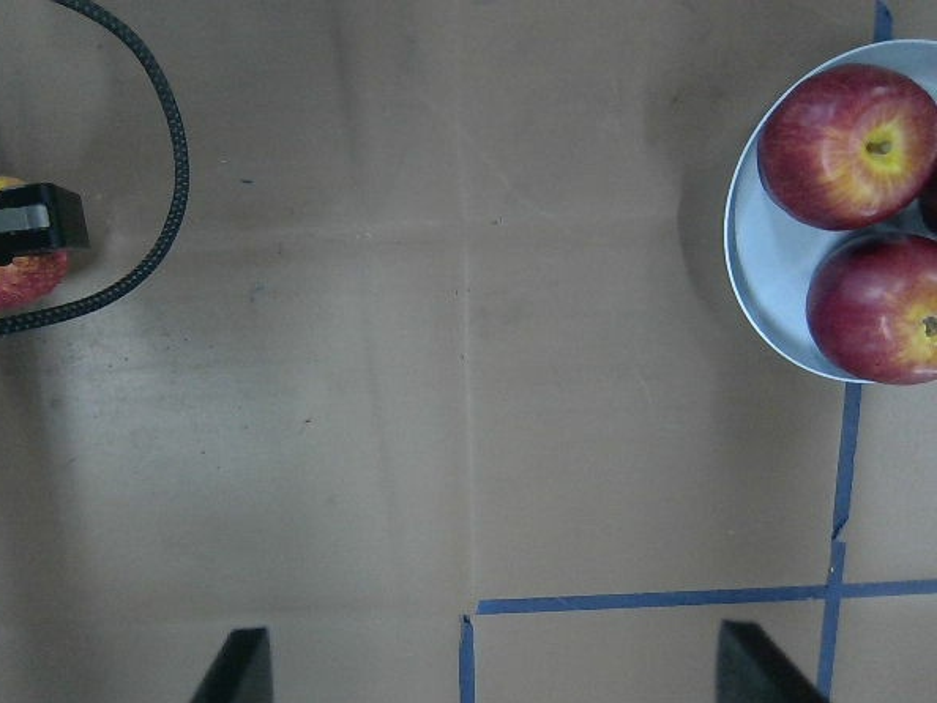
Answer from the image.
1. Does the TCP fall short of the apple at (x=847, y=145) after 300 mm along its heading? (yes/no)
no
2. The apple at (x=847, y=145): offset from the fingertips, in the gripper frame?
You'd move 175 mm right, 146 mm up and 191 mm forward.
